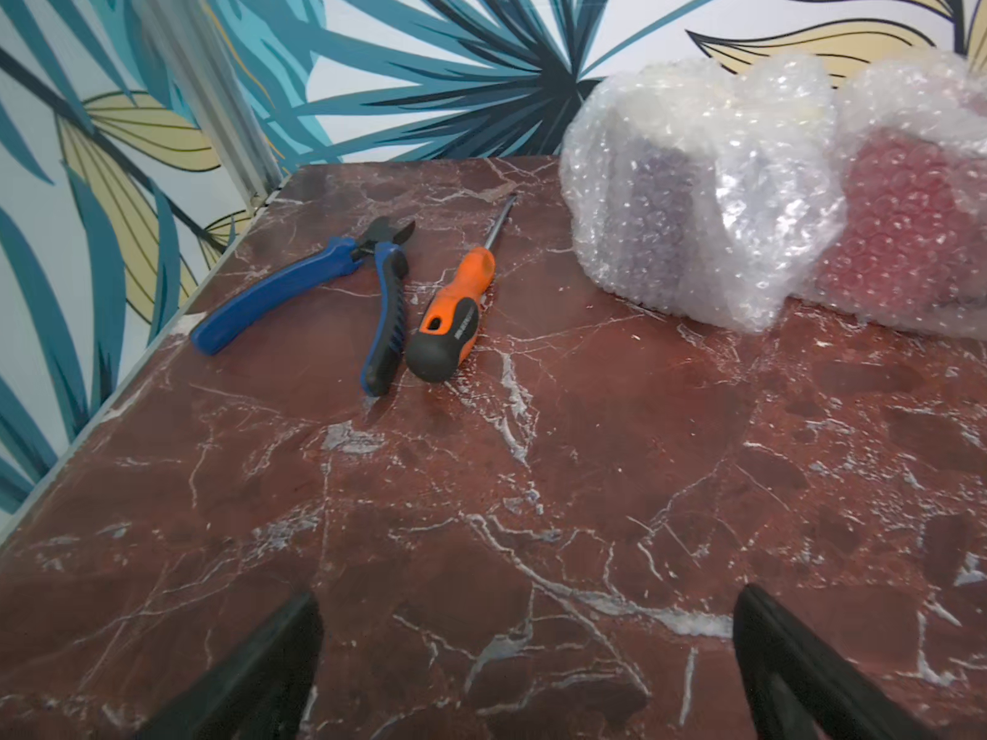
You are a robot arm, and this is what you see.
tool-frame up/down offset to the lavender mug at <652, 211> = Up: 6.2cm
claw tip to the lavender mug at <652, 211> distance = 16.1cm
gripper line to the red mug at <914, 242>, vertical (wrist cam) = Up: 5.0cm
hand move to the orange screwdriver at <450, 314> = Left: 3.9cm, up: 1.4cm, forward: 14.1cm
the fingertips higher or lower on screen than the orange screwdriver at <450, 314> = Lower
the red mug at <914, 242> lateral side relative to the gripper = Right
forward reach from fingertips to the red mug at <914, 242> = 13.5cm
